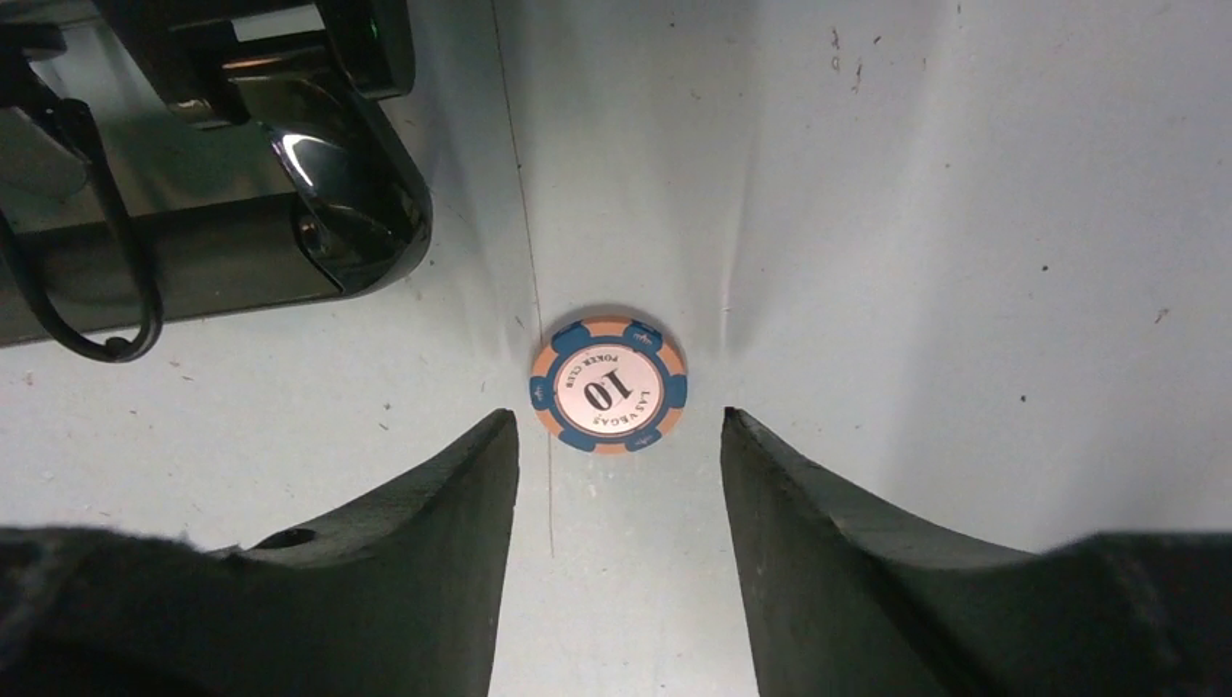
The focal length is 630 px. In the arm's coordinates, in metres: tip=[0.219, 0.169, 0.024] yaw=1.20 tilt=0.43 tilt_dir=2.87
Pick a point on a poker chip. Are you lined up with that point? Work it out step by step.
Poker chip: at (609, 381)
Where the gripper would land: (621, 394)
Offset right in the image ≈ -0.003 m
Offset up in the image ≈ 0.003 m
Image right, in the arm's axes = (cos(yaw), sin(yaw)) = (cos(1.20), sin(1.20)) = (0.362, 0.932)
Image up, in the arm's axes = (-sin(yaw), cos(yaw)) = (-0.932, 0.362)
Move = offset right * image right + offset up * image up = -0.003 * (0.362, 0.932) + 0.003 * (-0.932, 0.362) = (-0.004, -0.002) m
New position = tip + move = (0.219, 0.169) + (-0.004, -0.002) = (0.215, 0.167) m
Distance to move = sqrt((-0.004)^2 + (-0.002)^2) = 0.004 m
Lined up (within 0.02 m)? 0.004 < 0.02, so yes
